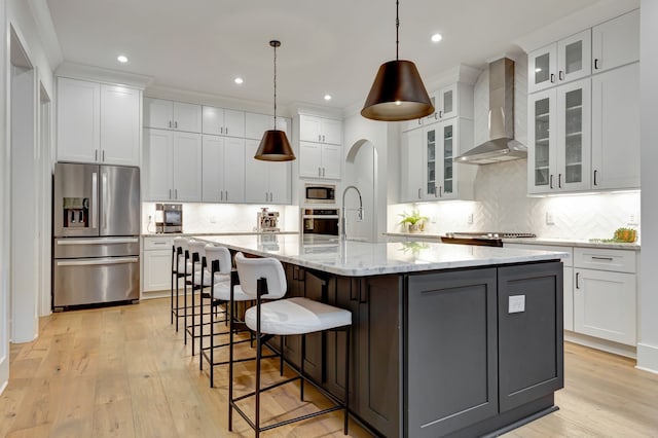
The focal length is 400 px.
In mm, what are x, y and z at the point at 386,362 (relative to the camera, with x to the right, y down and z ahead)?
(257, 646, 1800)

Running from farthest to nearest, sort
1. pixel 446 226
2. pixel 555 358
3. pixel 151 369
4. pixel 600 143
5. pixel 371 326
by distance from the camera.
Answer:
pixel 446 226 > pixel 600 143 > pixel 151 369 > pixel 555 358 > pixel 371 326

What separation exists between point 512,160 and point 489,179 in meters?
0.39

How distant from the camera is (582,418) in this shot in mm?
2172

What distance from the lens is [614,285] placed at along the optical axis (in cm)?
318

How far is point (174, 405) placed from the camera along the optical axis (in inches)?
91.1

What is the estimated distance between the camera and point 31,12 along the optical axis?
3377mm

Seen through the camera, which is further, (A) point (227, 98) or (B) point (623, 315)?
(A) point (227, 98)

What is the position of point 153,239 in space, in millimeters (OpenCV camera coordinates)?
(-2328, 266, 5309)

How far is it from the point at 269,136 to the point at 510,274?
2.53m

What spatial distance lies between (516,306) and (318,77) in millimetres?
4025

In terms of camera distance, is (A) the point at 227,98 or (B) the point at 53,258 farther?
(A) the point at 227,98

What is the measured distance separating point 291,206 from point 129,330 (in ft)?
11.1

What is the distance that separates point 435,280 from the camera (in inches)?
71.4

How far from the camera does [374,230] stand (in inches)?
246

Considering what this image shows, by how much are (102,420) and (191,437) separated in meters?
0.57

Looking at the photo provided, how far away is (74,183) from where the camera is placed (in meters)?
4.64

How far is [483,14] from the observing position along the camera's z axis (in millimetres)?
3570

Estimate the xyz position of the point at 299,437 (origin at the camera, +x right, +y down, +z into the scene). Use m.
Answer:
(-0.15, 1.08, 1.98)

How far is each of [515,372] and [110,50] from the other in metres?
4.83

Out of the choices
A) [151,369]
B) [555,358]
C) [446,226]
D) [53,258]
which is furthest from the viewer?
[446,226]

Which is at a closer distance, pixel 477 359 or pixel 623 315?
pixel 477 359

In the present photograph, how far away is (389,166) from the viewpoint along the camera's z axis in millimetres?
5797
